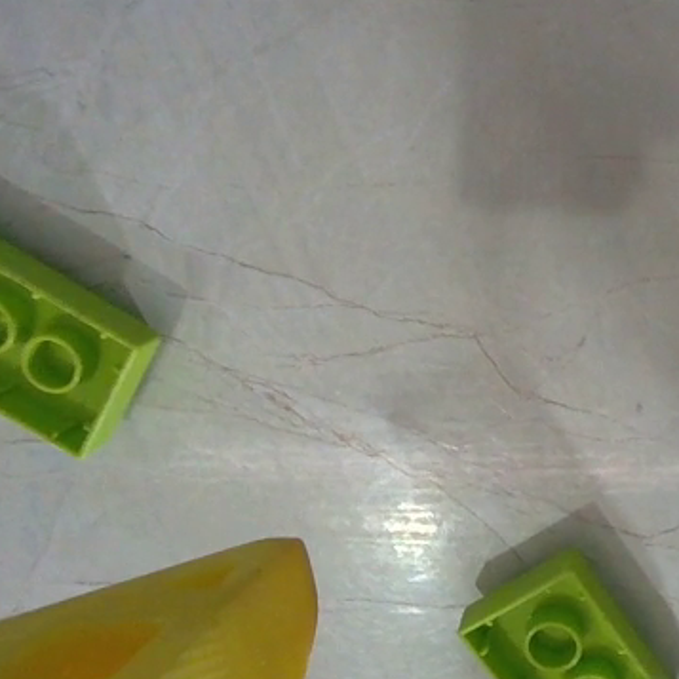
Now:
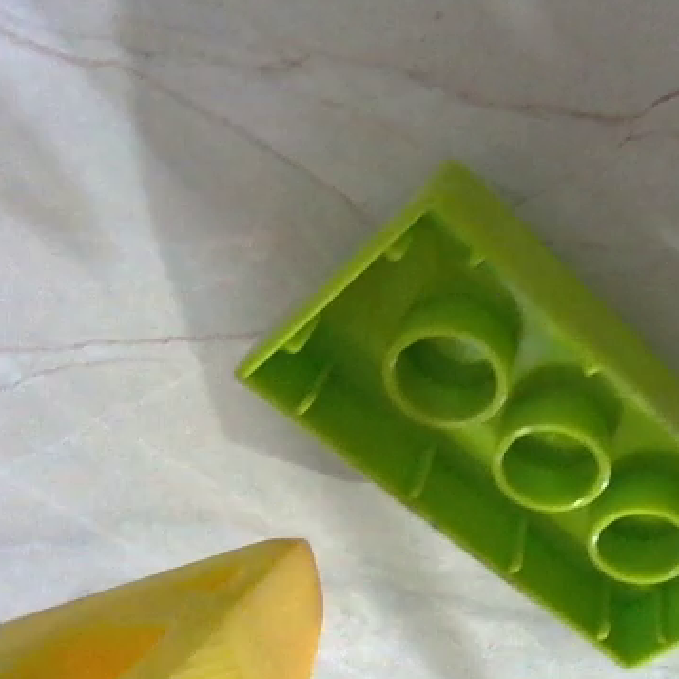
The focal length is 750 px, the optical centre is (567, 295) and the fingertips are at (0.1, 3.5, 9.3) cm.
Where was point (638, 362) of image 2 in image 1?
[640, 648]
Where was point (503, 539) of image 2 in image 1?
out of view
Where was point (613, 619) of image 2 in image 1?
out of view
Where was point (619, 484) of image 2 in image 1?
out of view
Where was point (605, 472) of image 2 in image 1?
out of view
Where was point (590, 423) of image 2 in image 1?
[612, 676]
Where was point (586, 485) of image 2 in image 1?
out of view
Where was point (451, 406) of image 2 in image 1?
[549, 660]
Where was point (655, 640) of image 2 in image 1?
out of view
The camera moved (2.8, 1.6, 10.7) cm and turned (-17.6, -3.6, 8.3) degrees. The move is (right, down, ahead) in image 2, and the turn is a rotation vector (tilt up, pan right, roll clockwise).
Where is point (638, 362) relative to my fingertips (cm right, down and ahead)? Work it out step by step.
Match in image 1: (640, 648)
Lens distortion: small
Without the rotation = (640, 648) rotated by (17.6, 3.6, -8.3) degrees = (710, 382)
Shift in x = 710 - 638 = 72 px
Pixels from centre = 710 - 567 = 143 px
Depth = (focal length * move right - pixels from centre * move ahead) / shift = (750 * 2.8 - 143 * 10.7) / 72 = (2100 - 1530.1) / 72 = 569.9 / 72 = 7.9 cm
Right of the camera = (x - centre x) * depth / focal length = (638 - 567) * 7.9 / 750 = 0.7 cm
Down from the camera = (y - centre y) * depth / focal length = (362 - 295) * 7.9 / 750 = 0.7 cm
From the fingertips = (right, down, depth) - fingertips = (0.7, 0.7, 7.9) - (0.1, 3.5, 9.3) = (0.6, -2.8, -1.4) cm
Is that point where the fingertips would close? no
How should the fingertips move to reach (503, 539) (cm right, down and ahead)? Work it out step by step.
Match in image 1: out of view, so can't triangulate
Depth by eye ≈ 9.3 cm
Right of the camera = (x - centre x) * depth / focal length = (503 - 567) * 9.3 / 750 = -0.8 cm
Down from the camera = (y - centre y) * depth / focal length = (539 - 295) * 9.3 / 750 = 3.0 cm
From the fingertips = (right, down, depth) - fingertips = (-0.8, 3.0, 9.3) - (0.1, 3.5, 9.3) = (-0.9, -0.5, 0.0) cm
Is that point where the fingertips would close? yes
